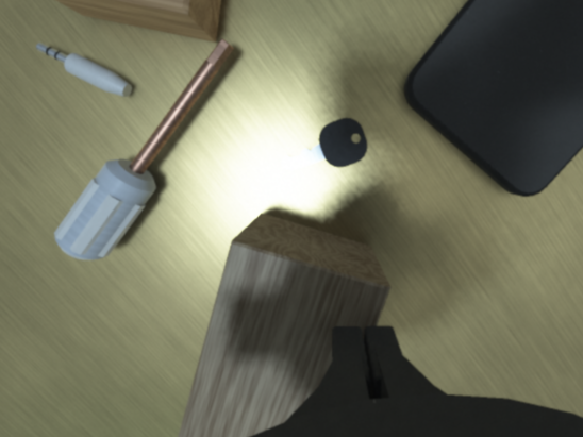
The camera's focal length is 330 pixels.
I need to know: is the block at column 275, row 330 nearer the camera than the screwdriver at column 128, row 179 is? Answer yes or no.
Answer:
Yes
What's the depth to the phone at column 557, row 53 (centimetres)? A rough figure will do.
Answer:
12
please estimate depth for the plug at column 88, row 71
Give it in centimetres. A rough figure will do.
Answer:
14
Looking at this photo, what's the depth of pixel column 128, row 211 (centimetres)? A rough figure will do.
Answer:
14
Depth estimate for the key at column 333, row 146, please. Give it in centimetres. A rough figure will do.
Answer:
14
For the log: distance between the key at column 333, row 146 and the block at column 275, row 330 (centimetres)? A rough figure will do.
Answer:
8
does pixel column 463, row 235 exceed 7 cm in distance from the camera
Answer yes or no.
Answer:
Yes
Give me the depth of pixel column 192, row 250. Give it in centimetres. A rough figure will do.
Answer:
16
